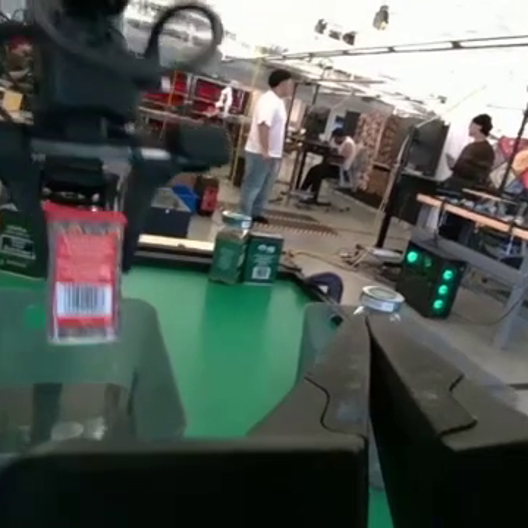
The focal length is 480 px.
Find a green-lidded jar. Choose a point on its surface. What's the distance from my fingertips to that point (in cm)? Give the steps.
Where the fingertips would meet: at (359, 343), depth: about 10.9 cm
Green-lidded jar: at (232, 236), depth: about 74.4 cm
Forward = object depth - fingertip depth = 74.4 - 10.9 = 63.5 cm
Right of the fingertips: about -13.7 cm
Down from the fingertips: about -5.9 cm
Total distance = sqrt(forward^2 + right^2 + down^2) = sqrt(63.5^2 + (-13.7)^2 + (-5.9)^2) = 65.2 cm
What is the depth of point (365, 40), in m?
4.79
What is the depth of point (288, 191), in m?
4.90
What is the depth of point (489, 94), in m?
4.66
